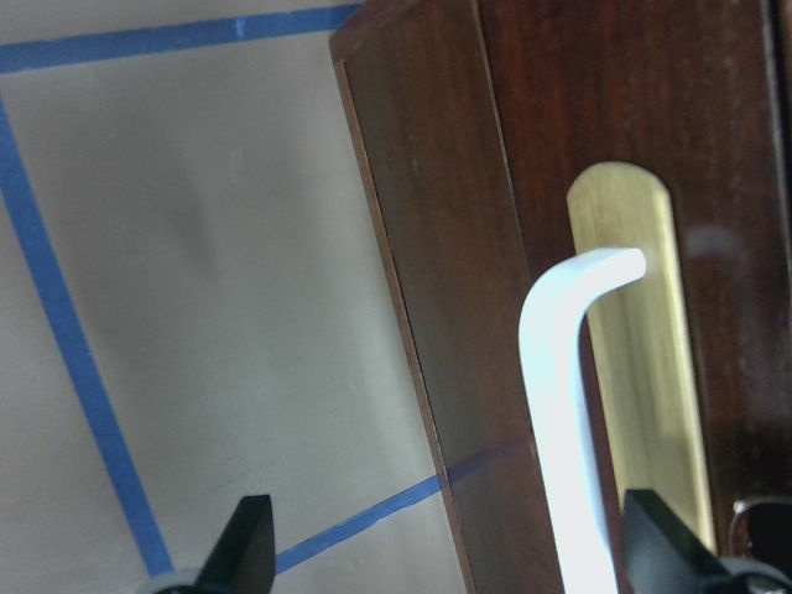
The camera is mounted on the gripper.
To reach the handle at (557, 410), the hand has to go right.
